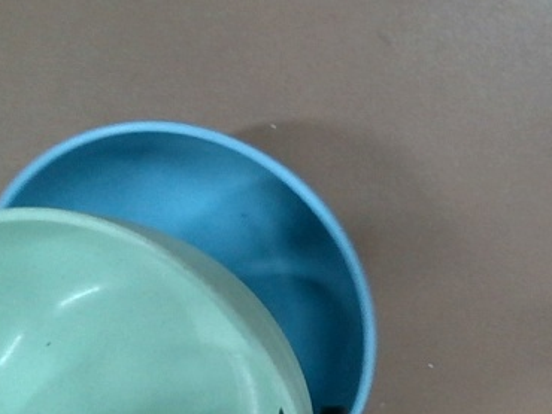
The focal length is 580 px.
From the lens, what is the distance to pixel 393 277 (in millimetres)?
221

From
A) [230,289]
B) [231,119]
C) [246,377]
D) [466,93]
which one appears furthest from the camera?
[231,119]

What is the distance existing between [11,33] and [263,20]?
10.1 centimetres

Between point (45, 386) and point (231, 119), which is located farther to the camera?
point (231, 119)

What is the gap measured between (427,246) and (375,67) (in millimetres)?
70

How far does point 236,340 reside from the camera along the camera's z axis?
0.592 feet

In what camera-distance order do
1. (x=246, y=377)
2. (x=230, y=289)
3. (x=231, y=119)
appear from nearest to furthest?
(x=230, y=289) < (x=246, y=377) < (x=231, y=119)

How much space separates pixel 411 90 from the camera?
8.33 inches

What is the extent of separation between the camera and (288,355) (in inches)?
5.98

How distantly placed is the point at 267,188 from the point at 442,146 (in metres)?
0.07

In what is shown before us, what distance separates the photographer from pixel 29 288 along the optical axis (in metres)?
0.18

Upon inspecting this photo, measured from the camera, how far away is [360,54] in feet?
0.70

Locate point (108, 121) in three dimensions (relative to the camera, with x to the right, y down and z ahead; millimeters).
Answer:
(-65, -34, 239)

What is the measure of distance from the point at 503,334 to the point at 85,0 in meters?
0.21

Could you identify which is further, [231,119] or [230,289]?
[231,119]

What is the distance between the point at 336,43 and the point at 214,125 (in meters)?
0.06

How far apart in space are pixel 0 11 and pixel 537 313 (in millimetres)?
240

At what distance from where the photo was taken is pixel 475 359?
0.22 meters

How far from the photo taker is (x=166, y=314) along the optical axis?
0.604ft

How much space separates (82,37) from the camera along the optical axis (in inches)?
9.32

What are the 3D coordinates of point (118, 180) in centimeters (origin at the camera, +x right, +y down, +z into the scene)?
(-5.6, -0.9, 21.6)

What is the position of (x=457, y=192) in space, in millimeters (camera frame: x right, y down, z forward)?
(68, -5, 212)

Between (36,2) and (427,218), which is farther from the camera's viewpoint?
(36,2)
